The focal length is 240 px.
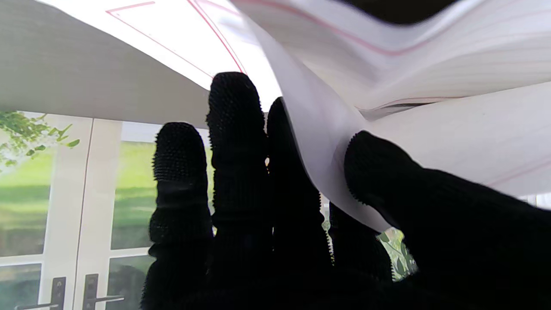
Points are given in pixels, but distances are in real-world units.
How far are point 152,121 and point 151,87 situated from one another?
0.699 ft

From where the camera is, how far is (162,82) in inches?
7.35

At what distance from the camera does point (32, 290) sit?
33.3 centimetres

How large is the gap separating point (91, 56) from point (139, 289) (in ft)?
1.268

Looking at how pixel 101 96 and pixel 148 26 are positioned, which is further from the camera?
pixel 101 96

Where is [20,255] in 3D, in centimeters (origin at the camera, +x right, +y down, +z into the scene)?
(-37.9, 14.9, 33.4)

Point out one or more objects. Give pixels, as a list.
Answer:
- sheet (327, 141)

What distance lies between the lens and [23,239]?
0.337 meters

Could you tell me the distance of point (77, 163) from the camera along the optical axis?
373 millimetres

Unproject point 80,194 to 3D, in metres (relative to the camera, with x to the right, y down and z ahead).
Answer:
(-0.318, 0.066, 0.369)

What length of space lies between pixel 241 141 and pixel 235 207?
0.022 meters

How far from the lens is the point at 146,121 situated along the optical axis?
0.393 meters

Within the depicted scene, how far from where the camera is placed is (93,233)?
368 mm

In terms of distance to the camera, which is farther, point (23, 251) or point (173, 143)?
point (23, 251)

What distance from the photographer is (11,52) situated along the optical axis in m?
0.141

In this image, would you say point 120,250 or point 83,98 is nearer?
point 83,98

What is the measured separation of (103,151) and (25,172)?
0.104 metres

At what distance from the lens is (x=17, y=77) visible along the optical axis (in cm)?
18.8
